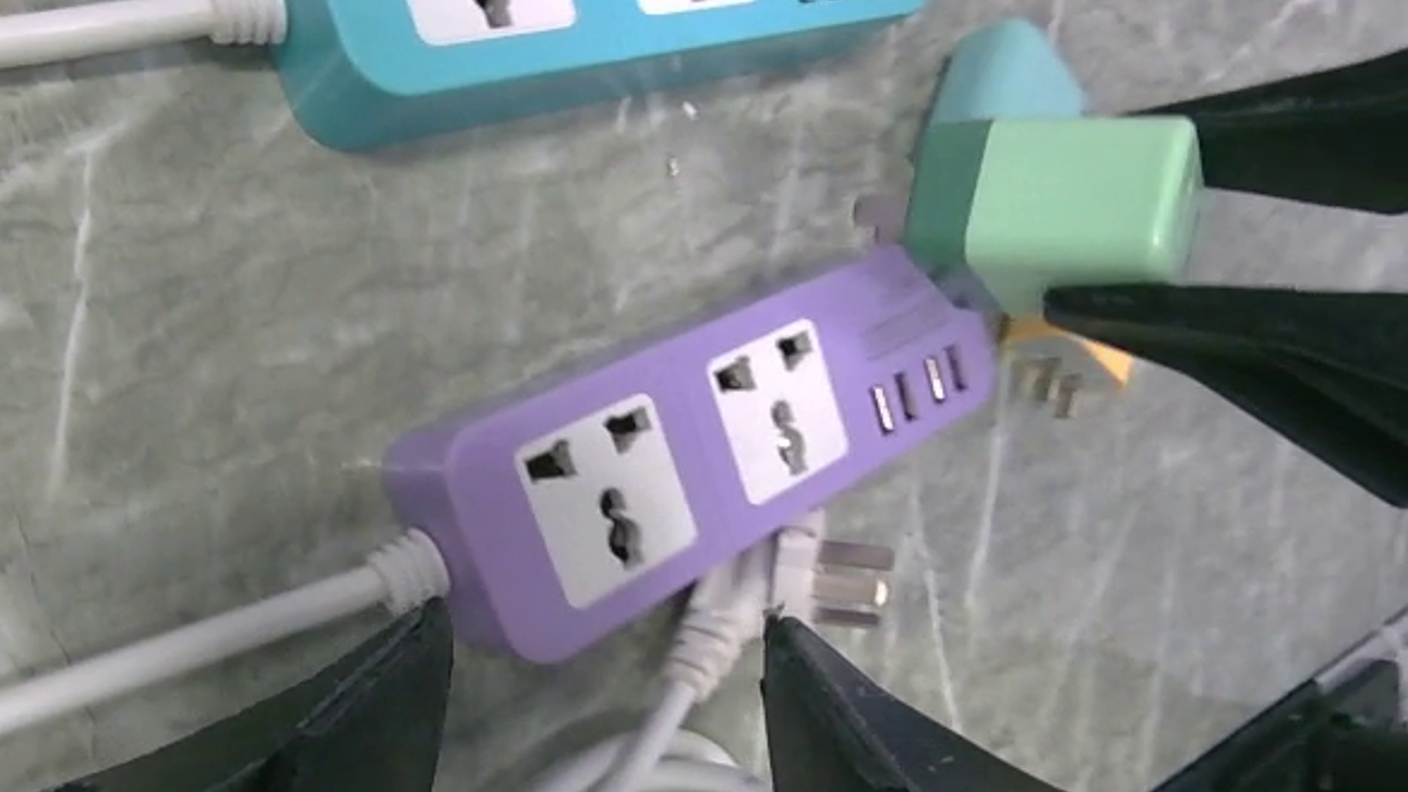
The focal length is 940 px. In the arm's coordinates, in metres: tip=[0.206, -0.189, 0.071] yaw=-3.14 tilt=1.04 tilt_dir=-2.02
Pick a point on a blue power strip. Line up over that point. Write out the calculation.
Blue power strip: pixel (418, 34)
Going straight down, the gripper lands at: (510, 614)
Offset right in the picture: about -0.021 m
Offset up in the picture: about 0.101 m
Picture right, in the arm's axes = (cos(yaw), sin(yaw)) = (cos(-3.14), sin(-3.14)) = (-1.000, -0.002)
Picture up, in the arm's axes = (-sin(yaw), cos(yaw)) = (0.002, -1.000)
Move = offset right * picture right + offset up * picture up = -0.021 * (-1.000, -0.002) + 0.101 * (0.002, -1.000) = (0.021, -0.101) m
Goal = tip + move = (0.206, -0.189) + (0.021, -0.101) = (0.227, -0.290) m
Length of the move = sqrt(0.021^2 + (-0.101)^2) = 0.103 m
Lined up before the move (within 0.02 m)? 0.103 >= 0.02, so no
